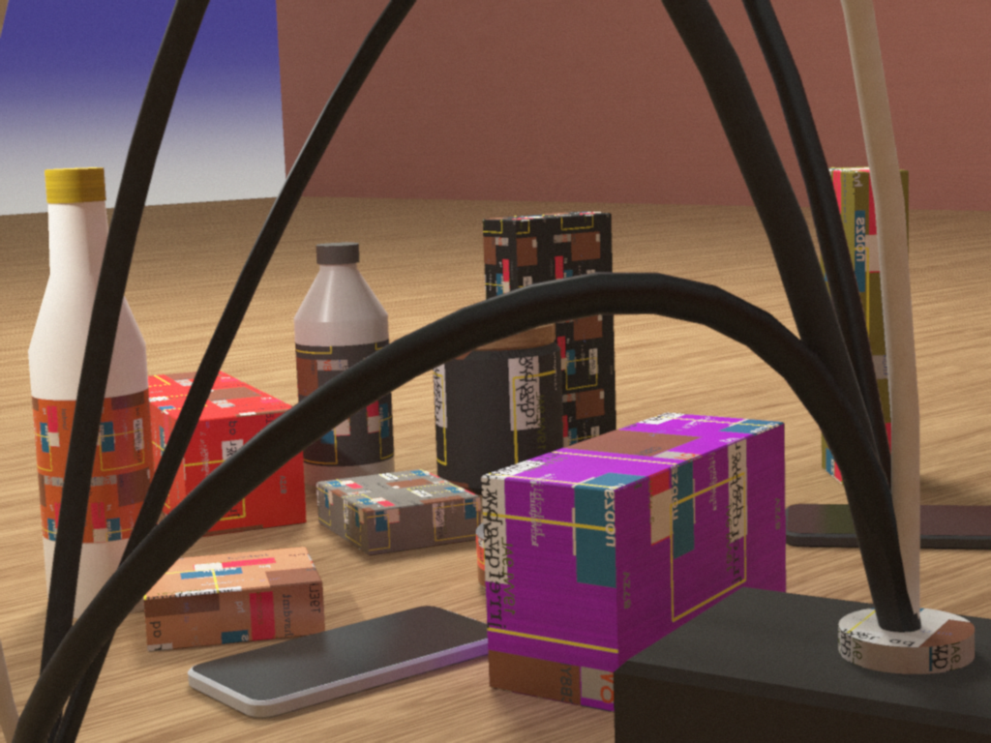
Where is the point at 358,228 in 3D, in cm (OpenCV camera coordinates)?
(-33.5, -34.9, 402.2)

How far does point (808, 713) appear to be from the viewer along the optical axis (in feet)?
0.94

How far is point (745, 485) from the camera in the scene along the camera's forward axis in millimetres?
778

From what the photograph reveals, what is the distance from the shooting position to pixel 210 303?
2.40 m

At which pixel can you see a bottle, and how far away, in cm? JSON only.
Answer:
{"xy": [60, 380], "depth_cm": 83.6}

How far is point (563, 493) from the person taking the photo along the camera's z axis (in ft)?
2.26

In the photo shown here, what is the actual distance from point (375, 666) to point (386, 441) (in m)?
0.43

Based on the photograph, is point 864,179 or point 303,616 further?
point 864,179

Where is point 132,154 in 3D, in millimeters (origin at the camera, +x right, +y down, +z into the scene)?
(-92, -55, 415)

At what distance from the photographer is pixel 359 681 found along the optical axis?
0.72 metres

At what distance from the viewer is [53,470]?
33.31 inches

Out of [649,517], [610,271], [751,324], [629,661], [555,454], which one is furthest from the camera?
[610,271]

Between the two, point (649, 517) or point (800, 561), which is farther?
point (800, 561)

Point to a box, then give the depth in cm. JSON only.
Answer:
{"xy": [625, 547], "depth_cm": 68.6}

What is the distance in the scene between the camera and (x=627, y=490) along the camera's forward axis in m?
0.68

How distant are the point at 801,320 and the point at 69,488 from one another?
23.3 centimetres

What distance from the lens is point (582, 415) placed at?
3.958ft

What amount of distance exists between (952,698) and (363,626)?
21.20 inches

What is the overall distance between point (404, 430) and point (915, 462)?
1.06 metres
